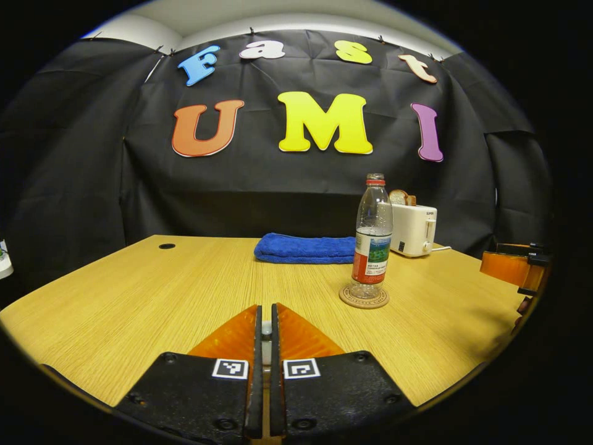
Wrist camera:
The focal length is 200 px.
Distance, the point at (301, 134) to the point at (390, 115)? (Unit: cm) Roughly is fine. Say it as you would aloud.

thirty-eight centimetres

Please report the distance between the lens and the point at (390, 115). (Unit: cm) Roughly is fine. Say it as you would aloud.

sixty centimetres

Which is further into the scene, the point at (419, 277) or the point at (146, 341)?

the point at (419, 277)

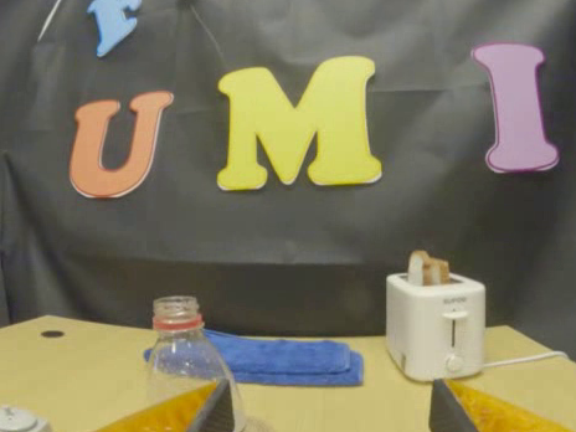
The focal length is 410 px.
Distance, the point at (329, 70) to the point at (96, 324)? (Unit: cm) Roughly is fine. Say it as you would aloud.

eighty-eight centimetres

Please report the distance between the lens and the point at (96, 324). (Unit: cm) Roughly is fine. Say it as you would aloud.

ninety centimetres

Which is further into the scene, the point at (99, 168) or the point at (329, 70)?

the point at (99, 168)

